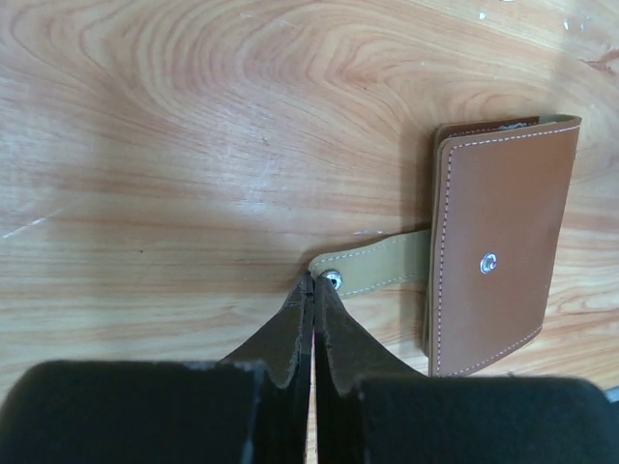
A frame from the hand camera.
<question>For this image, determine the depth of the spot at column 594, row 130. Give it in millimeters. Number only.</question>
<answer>201</answer>
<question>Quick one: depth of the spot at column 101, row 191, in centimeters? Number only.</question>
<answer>11.5</answer>
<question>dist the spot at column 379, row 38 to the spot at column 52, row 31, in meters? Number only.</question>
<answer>0.093</answer>
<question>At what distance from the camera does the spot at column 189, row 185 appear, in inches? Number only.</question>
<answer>4.9</answer>
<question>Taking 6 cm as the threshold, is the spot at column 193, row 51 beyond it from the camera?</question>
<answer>Yes</answer>
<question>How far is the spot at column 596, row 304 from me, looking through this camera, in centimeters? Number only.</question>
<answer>25.4</answer>
